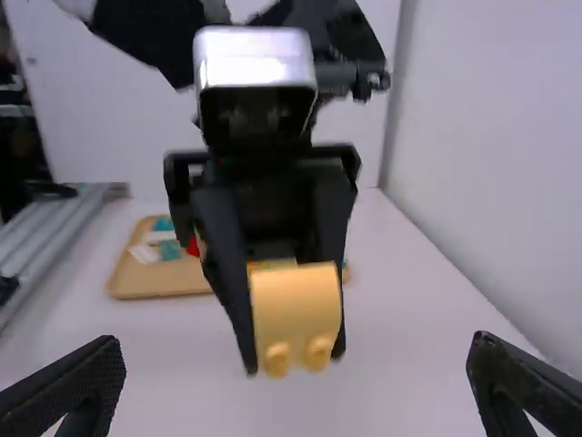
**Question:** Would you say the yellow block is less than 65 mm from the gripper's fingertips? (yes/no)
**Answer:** Yes

